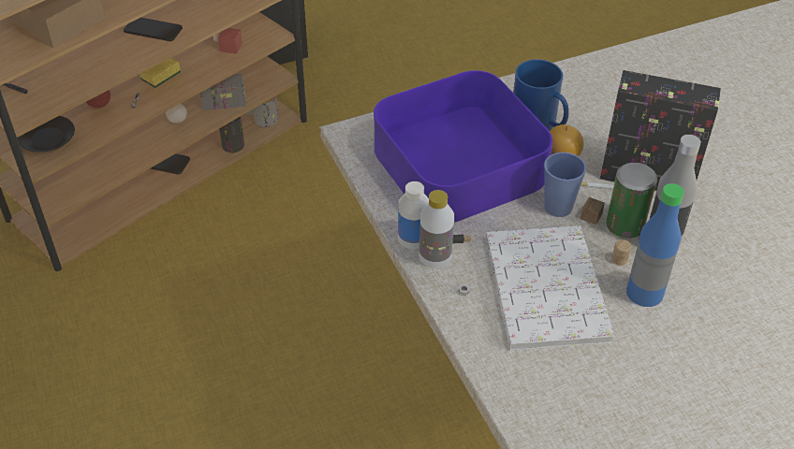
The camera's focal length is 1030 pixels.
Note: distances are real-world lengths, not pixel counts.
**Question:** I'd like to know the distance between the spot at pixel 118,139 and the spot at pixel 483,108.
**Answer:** approx. 4.1 feet

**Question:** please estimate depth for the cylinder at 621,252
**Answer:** approx. 5.5 feet

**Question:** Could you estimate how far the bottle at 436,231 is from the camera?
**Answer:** approx. 5.4 feet

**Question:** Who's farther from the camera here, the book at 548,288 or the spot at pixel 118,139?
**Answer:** the spot at pixel 118,139

